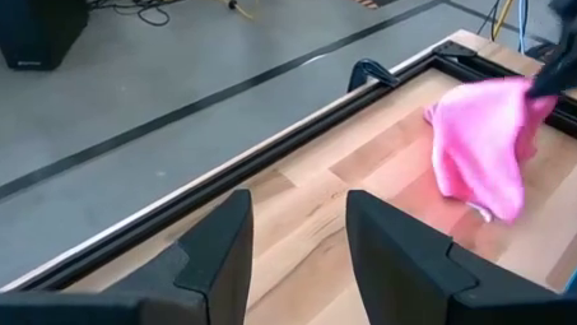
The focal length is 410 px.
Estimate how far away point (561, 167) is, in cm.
57.1
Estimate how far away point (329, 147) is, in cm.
59.0
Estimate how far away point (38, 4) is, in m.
2.084
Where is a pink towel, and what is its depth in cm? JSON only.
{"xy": [478, 151], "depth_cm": 52.2}
